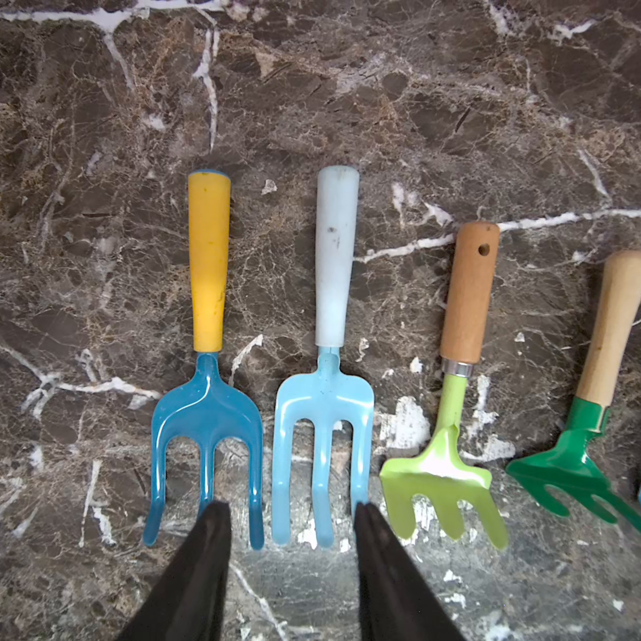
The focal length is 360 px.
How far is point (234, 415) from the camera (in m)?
0.228
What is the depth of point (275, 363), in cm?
23.6
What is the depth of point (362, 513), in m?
0.094
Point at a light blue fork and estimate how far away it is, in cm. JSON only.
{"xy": [326, 397], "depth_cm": 22.7}
